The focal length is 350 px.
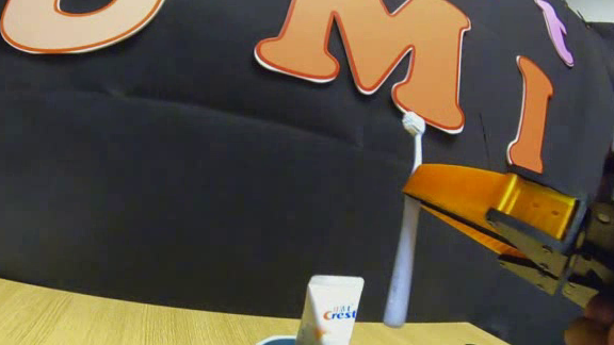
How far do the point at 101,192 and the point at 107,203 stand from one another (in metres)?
0.021

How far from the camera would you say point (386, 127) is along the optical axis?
1.812 feet

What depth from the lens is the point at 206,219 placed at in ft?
1.554

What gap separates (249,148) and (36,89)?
334mm

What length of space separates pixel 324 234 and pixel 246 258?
133mm

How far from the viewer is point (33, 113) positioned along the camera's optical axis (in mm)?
372

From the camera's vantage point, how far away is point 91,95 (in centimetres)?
40.0

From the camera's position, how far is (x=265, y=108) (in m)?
0.481

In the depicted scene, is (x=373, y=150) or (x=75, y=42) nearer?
(x=75, y=42)

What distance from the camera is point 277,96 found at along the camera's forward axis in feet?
1.586

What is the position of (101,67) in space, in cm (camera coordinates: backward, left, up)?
(-40.0, 26.8, 18.6)

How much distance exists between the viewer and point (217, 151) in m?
0.467

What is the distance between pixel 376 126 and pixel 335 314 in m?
0.412

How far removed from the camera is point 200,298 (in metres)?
0.483

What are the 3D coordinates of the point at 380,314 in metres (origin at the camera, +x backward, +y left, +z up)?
(-0.576, -0.150, -0.285)

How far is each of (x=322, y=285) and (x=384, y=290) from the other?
42.9cm

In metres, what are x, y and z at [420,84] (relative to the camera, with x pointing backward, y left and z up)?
(-0.554, -0.202, 0.177)

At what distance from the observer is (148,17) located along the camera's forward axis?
1.342 feet

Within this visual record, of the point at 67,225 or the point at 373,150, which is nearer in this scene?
the point at 67,225

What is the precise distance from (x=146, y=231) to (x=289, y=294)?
263 mm
